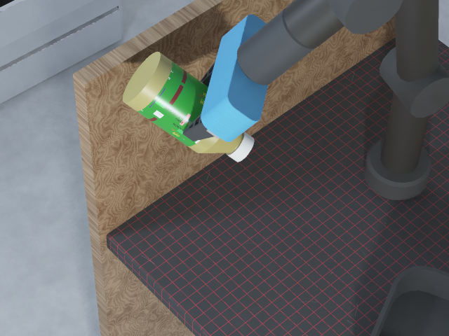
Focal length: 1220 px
Operator: what is distance of the bottle at pixel (177, 104) to the camera
Round it.
Robot: 4 feet or so.
Operator: what is distance of the spot at (186, 117) to the camera
Round it.
Robot: 4 feet or so.
Operator: what is distance of the spot at (133, 31) to the camera
Round it.
Robot: 9 feet or so.
Operator: what is distance of the spot at (262, 10) to the camera
Round it.
Robot: 5 feet or so.
Operator: what is distance of the spot at (401, 145) to the camera
Round it.
Robot: 5 feet or so.
Operator: what is distance of the spot at (410, 195) to the camera
Round it.
Robot: 5 feet or so.
Operator: Depth-wise, which is further back, the spot at (441, 36) or the spot at (128, 201)?
Robot: The spot at (441, 36), it's more distant.
Operator: Report the point-to-point distance between the spot at (410, 195) and the spot at (441, 36). Round it.
Robot: Around 5 feet, point to point.
